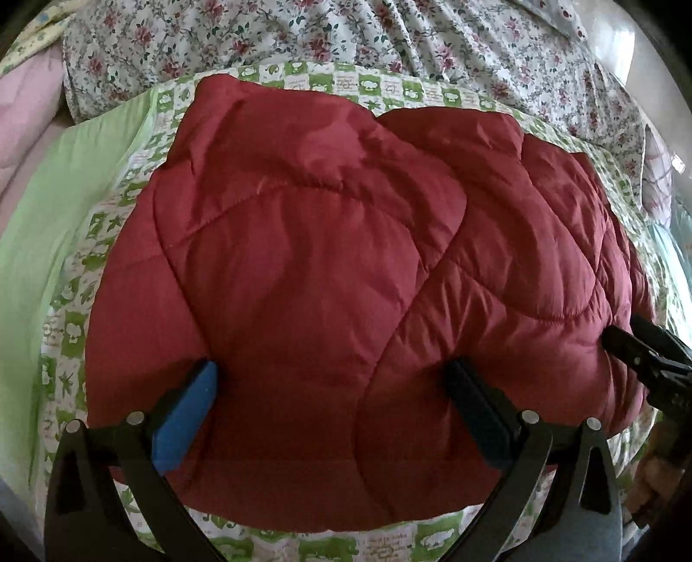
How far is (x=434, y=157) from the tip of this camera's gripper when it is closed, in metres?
0.136

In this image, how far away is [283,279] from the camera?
0.099m

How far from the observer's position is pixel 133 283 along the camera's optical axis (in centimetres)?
10.0

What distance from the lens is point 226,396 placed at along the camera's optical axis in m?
0.092

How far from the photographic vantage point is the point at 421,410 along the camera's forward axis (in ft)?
0.286

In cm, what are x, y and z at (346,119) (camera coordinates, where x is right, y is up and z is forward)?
(0.9, 10.9, 15.5)

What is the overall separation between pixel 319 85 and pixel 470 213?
1.245ft

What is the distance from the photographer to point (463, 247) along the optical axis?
106 mm

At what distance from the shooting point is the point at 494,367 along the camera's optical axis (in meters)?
0.092

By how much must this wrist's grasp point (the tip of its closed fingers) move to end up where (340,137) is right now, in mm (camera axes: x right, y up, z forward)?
(5, 122, 13)

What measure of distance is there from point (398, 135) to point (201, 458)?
0.223 meters

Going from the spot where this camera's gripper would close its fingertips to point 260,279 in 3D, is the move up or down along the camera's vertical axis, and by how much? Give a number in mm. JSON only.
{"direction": "up", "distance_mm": 36}

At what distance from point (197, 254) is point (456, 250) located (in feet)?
0.371

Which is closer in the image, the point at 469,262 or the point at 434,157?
the point at 469,262

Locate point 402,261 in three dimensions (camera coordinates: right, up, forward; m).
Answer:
(0.027, 0.008, 0.102)

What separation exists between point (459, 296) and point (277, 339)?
0.072m

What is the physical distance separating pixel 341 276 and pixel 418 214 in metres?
0.049

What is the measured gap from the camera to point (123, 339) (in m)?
0.089

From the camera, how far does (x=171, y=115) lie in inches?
13.15

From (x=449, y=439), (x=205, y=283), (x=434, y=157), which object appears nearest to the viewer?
(x=449, y=439)

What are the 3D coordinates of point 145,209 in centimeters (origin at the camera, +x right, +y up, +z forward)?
(-10.4, 4.1, 11.7)

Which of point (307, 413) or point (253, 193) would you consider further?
point (253, 193)

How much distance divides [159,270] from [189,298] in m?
0.023

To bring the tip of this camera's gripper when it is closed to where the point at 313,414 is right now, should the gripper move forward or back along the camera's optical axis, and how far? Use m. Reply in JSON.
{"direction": "back", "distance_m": 0.044}

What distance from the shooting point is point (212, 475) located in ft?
0.251

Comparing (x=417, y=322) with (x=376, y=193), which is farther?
(x=376, y=193)

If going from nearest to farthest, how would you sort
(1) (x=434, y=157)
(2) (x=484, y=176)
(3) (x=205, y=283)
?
(3) (x=205, y=283)
(2) (x=484, y=176)
(1) (x=434, y=157)
